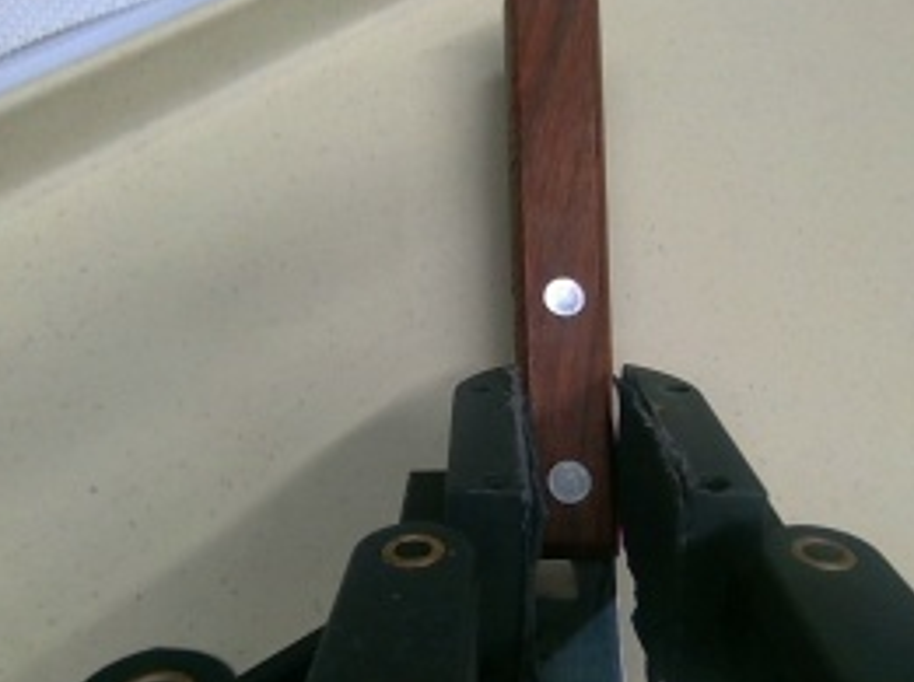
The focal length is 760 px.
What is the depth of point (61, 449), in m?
0.10
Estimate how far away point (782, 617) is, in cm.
6.4
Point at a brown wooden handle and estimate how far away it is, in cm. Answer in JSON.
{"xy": [558, 183], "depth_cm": 9.9}
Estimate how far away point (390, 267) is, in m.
0.13
